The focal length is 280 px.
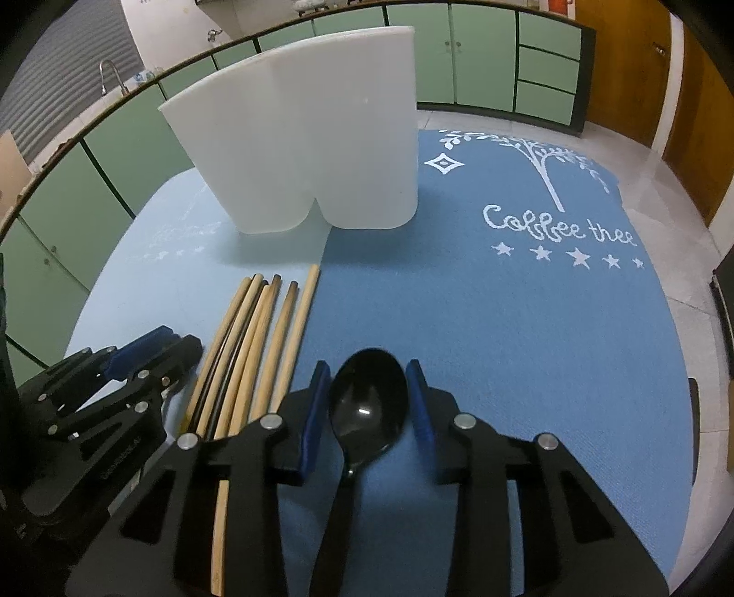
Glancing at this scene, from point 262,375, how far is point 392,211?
0.120 metres

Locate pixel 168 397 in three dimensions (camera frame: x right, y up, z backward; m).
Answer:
(-0.124, -0.060, -0.135)

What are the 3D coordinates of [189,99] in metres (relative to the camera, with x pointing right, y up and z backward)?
(-0.094, 0.105, -0.096)

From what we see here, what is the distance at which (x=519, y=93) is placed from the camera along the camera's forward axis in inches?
43.89

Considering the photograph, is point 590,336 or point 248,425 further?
point 590,336

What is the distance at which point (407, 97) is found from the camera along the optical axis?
0.348 feet

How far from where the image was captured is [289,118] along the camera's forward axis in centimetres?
11.8

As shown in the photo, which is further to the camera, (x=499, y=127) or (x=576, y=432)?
(x=499, y=127)

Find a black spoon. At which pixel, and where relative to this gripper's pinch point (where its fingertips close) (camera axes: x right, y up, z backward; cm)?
(369, 408), offset (0.0, -0.6, 2.3)

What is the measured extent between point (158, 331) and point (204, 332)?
0.035m

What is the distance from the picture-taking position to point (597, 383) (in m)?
0.102

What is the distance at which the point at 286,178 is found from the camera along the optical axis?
161 mm

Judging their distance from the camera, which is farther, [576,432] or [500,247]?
[500,247]

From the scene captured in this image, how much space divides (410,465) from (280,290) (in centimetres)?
12.1

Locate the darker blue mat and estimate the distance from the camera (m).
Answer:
[527, 321], 0.128 m

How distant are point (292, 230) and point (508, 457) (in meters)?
0.184

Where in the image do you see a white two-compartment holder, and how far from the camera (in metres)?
(302,137), 0.127 metres

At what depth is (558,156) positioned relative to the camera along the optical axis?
20.3 centimetres

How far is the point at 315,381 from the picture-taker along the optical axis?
0.340ft

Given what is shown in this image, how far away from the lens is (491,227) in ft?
0.541
